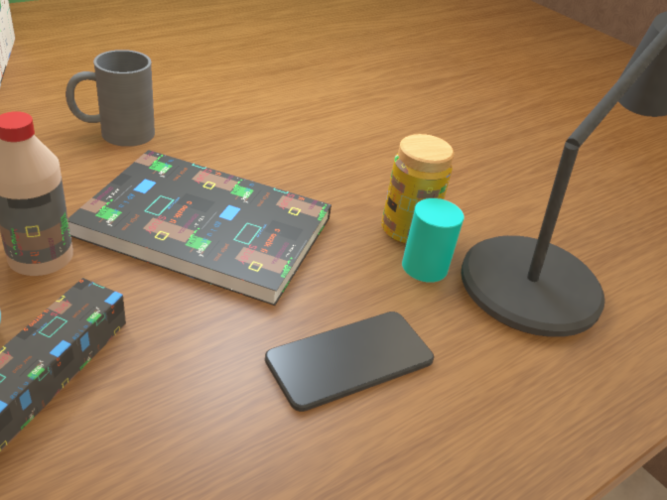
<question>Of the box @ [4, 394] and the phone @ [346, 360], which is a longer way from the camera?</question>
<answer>The phone.</answer>
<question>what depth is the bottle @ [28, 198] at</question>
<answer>58.5 cm.</answer>
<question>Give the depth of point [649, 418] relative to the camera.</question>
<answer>59.7 cm.</answer>
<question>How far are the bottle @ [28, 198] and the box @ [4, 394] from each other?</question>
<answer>18.2 cm.</answer>
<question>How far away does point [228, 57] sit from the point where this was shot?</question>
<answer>107.5 cm.</answer>
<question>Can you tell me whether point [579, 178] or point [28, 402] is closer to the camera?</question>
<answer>Point [28, 402].</answer>
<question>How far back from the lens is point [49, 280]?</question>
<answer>63.6 cm.</answer>
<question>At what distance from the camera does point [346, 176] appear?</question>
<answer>84.3 cm.</answer>
